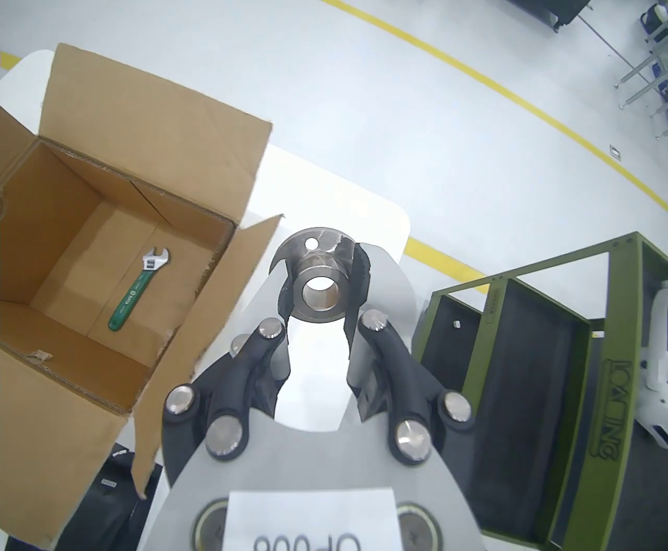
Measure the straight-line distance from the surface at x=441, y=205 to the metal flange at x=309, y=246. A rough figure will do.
Roughly 146 cm.
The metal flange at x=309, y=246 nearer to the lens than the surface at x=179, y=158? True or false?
True.
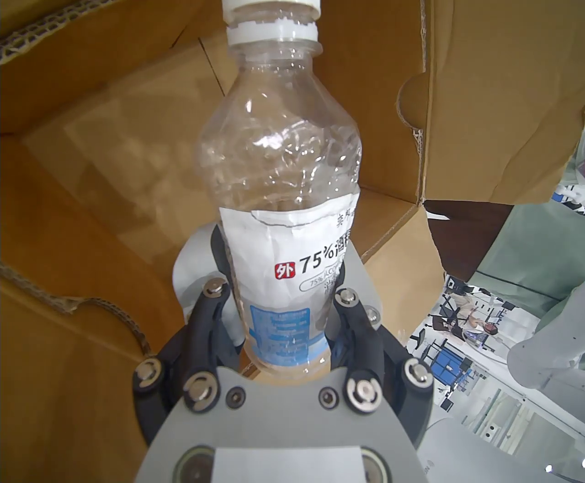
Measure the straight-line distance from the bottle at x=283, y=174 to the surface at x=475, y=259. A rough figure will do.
Roughly 86 cm.
